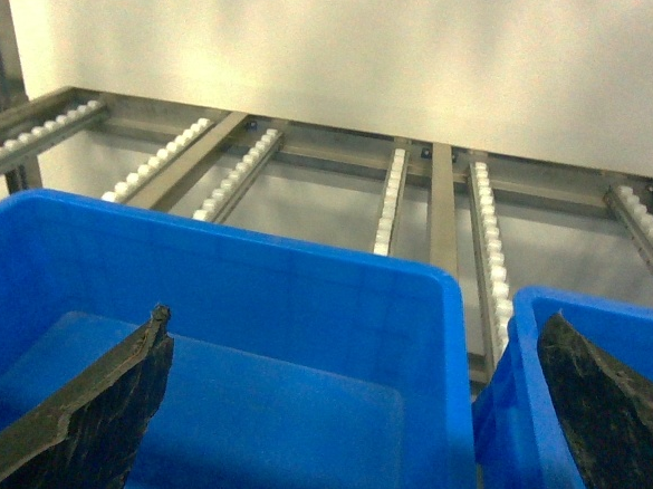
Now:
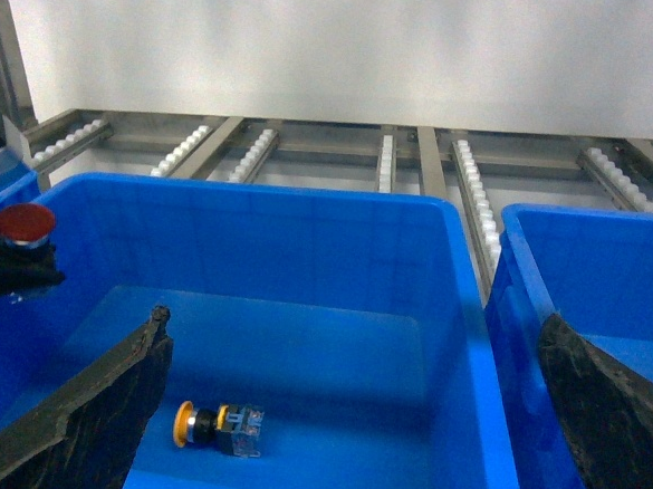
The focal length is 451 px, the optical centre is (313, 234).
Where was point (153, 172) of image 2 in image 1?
[137, 173]
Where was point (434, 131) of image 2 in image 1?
[451, 149]
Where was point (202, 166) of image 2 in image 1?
[196, 166]
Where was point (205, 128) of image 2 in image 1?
[206, 122]
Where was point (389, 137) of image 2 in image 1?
[401, 151]
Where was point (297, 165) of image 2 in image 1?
[300, 170]
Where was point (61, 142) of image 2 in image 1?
[50, 123]
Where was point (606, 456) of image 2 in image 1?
on the gripper
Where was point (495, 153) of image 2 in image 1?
[514, 180]
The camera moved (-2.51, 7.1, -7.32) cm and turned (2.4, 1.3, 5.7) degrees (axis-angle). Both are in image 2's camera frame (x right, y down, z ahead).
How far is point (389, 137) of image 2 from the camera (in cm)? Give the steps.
Match in image 1: (401, 151)
Lens distortion: small
With the camera's turn undone = (401, 151) rotated by (-2.4, -1.3, -5.7) degrees = (382, 163)
Disparity in y = 163 - 137 = 26 px
Pixels from centre = 163 - 234 = -71 px
Depth = (focal length * move down - pixels from centre * move ahead) / disparity = (451 * 7.1 - (-71) * (-7.32)) / 26 = (3202.1 - 519.72) / 26 = 2682.38 / 26 = 103.2 cm
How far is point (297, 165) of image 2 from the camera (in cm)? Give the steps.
Match in image 1: (300, 170)
Lens distortion: small
With the camera's turn undone = (300, 170) rotated by (-2.4, -1.3, -5.7) degrees = (285, 191)
Disparity in y = 191 - 165 = 26 px
Pixels from centre = 191 - 234 = -43 px
Depth = (focal length * move down - pixels from centre * move ahead) / disparity = (451 * 7.1 - (-43) * (-7.32)) / 26 = (3202.1 - 314.76) / 26 = 2887.34 / 26 = 111.1 cm
